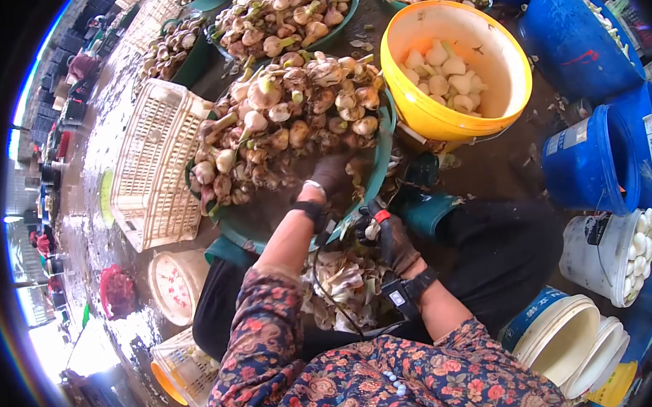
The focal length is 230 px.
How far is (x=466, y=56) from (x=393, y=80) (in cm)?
30.6

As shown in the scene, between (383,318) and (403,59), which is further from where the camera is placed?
(383,318)

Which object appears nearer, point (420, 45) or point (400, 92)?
point (400, 92)

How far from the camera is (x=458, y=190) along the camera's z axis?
0.598 meters

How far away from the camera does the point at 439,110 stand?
0.986ft

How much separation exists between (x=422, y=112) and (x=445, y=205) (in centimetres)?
19.5

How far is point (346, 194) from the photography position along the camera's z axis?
21.26 inches

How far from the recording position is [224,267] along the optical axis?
0.490 meters

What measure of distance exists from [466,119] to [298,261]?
35.2 cm

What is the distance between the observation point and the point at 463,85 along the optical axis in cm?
42.2

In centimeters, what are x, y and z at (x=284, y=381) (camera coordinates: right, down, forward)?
(-4.9, 18.3, 17.9)

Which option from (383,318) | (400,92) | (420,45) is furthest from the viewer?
(383,318)

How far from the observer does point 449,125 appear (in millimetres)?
317

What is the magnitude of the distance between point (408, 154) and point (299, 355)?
58.7 cm

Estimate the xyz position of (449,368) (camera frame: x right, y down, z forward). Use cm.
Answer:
(12.3, 17.4, 16.3)

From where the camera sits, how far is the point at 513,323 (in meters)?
0.372

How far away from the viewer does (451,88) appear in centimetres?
47.0

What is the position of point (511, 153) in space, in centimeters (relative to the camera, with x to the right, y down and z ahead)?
(56.5, -15.8, 51.5)

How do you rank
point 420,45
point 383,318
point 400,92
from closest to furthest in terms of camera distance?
point 400,92 < point 420,45 < point 383,318

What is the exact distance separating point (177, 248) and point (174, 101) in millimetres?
642

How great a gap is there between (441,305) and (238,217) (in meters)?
0.537

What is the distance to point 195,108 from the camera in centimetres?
53.7
